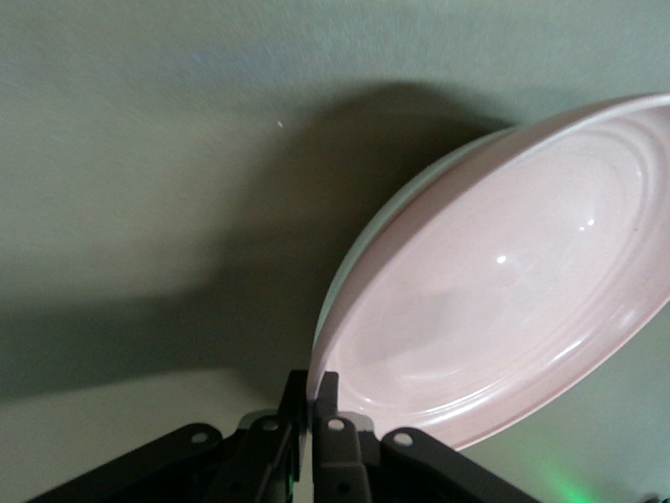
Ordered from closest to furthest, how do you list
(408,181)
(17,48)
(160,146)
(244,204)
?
(17,48) < (160,146) < (244,204) < (408,181)

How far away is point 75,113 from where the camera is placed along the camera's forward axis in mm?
122

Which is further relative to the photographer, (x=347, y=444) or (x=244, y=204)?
(x=244, y=204)

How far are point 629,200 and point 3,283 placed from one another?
24.8 centimetres

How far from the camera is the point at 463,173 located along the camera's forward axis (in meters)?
0.119

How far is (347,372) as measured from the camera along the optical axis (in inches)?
6.97

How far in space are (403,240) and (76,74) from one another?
0.107m

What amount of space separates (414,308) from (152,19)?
143 millimetres

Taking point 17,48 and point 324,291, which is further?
point 324,291

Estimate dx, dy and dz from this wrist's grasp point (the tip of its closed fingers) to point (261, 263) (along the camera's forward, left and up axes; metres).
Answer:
(0.005, 0.022, 0.059)

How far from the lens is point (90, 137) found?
0.126 metres

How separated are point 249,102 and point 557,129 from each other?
98 millimetres

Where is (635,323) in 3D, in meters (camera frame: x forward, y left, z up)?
(0.221, -0.164, -0.037)

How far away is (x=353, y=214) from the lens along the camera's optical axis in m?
0.177

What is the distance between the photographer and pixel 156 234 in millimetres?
147

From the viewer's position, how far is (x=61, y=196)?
129mm

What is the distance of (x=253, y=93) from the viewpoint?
0.139 meters

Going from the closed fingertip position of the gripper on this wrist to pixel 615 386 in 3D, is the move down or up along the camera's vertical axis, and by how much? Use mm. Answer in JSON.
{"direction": "down", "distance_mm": 60}

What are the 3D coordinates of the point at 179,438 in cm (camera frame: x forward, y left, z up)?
(11.1, 4.4, -5.0)

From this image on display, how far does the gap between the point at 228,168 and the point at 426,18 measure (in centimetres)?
9.3

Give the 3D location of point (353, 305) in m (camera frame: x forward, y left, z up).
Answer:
(0.123, -0.005, -0.015)

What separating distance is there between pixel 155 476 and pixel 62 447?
0.108m

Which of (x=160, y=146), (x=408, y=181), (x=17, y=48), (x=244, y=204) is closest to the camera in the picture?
(x=17, y=48)

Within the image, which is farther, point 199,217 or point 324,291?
point 324,291

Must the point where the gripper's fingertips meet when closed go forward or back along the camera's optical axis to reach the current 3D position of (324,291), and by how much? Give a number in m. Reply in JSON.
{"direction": "forward", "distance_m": 0.025}

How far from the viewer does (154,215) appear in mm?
144

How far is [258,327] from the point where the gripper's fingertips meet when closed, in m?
0.044
